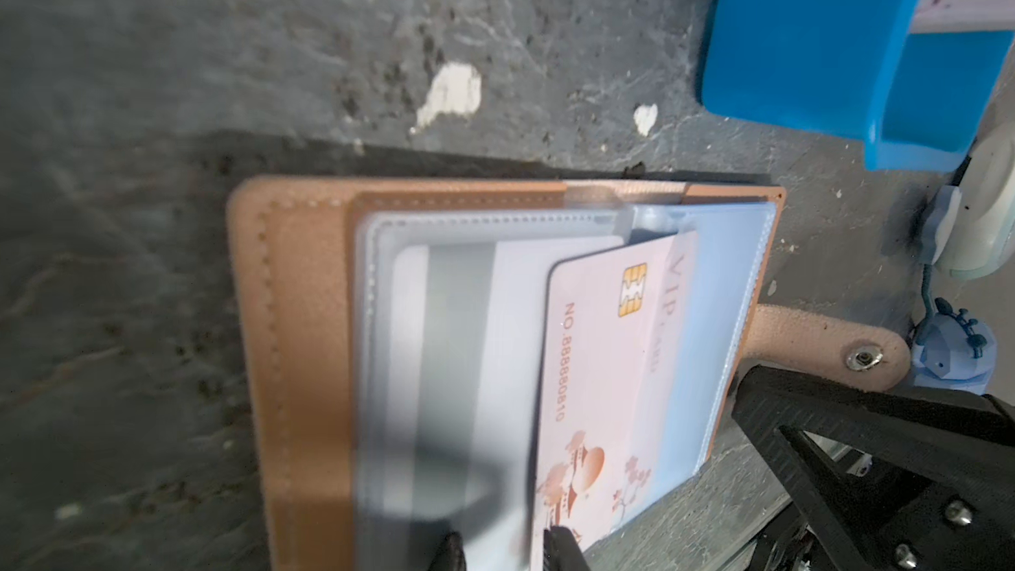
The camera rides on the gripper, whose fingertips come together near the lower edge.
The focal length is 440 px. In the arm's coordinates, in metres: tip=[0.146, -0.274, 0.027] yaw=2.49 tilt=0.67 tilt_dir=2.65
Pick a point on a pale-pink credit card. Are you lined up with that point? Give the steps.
Pale-pink credit card: at (599, 382)
Going straight down, the gripper lands at: (483, 534)
Error right in the picture ≈ 0.036 m
Error up in the picture ≈ 0.026 m
Picture right, in the arm's axes = (cos(yaw), sin(yaw)) = (cos(2.49), sin(2.49)) = (-0.795, 0.606)
Picture up, in the arm's axes = (-sin(yaw), cos(yaw)) = (-0.606, -0.795)
Move = error right · picture right + error up · picture up = 0.036 · (-0.795, 0.606) + 0.026 · (-0.606, -0.795) = (-0.044, 0.001) m
New position = tip + move = (0.146, -0.274) + (-0.044, 0.001) = (0.102, -0.273) m
Distance to move = √((-0.044)² + 0.001²) = 0.044 m
Lined up (within 0.02 m)? 0.044 ≥ 0.02, so no
